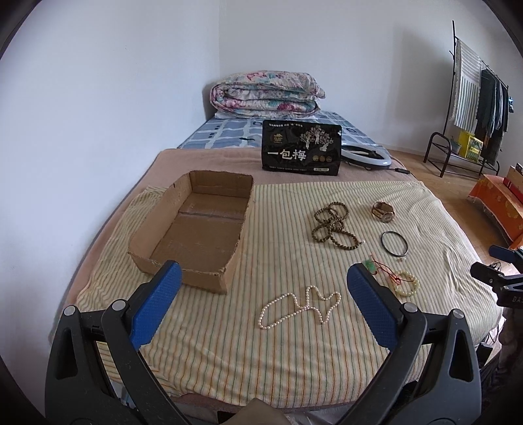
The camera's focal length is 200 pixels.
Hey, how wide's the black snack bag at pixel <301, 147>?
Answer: Approx. 6.0in.
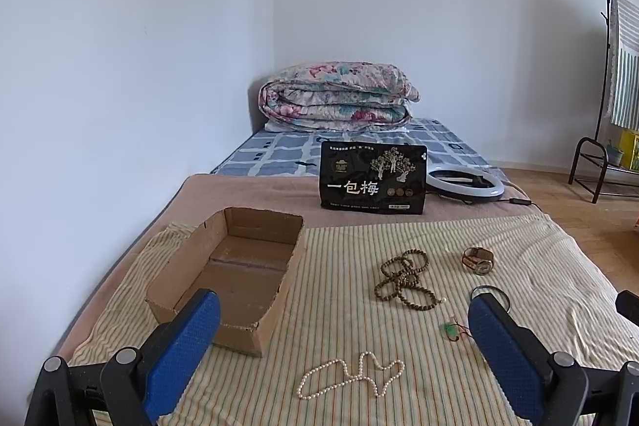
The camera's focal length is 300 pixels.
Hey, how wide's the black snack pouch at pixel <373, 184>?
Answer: Approx. 6.0in.
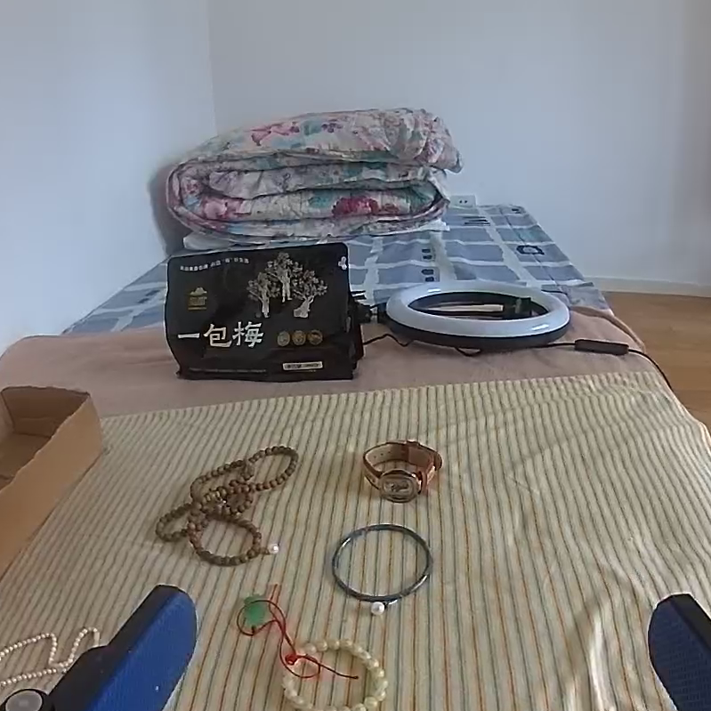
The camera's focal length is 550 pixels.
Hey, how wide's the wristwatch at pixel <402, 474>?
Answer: Approx. 2.4in.
